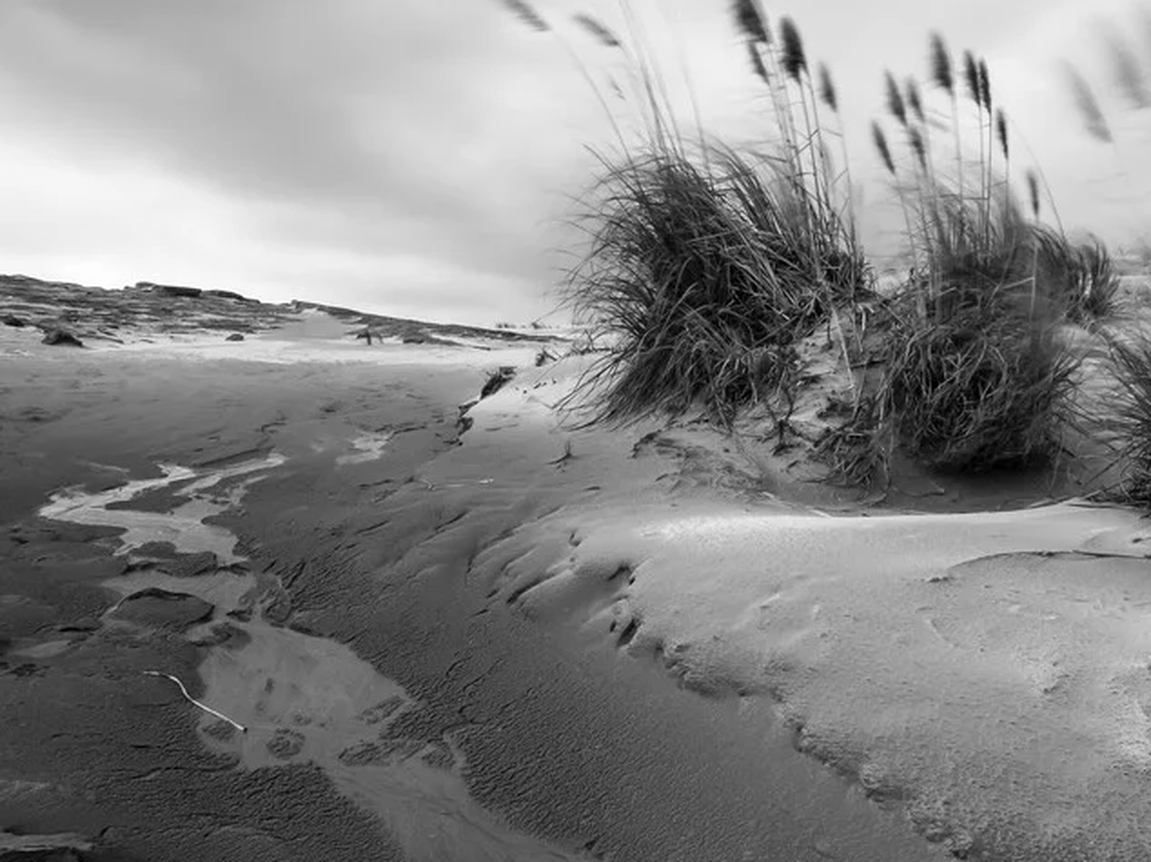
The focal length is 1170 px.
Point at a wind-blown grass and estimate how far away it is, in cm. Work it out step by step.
Position in the image: (705, 280)
Edges: (592, 403), (799, 178)
Size in the image = sqrt((799 - 592)^2 + (403 - 178)^2) = 306 px
Physical size ≈ 126.2 cm
Depth = focal length * physical size / size in the image = 1170 * 126.2 / 306 = 482.5 cm
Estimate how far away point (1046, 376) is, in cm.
406.1
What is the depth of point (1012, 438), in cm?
404.5
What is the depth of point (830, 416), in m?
4.28
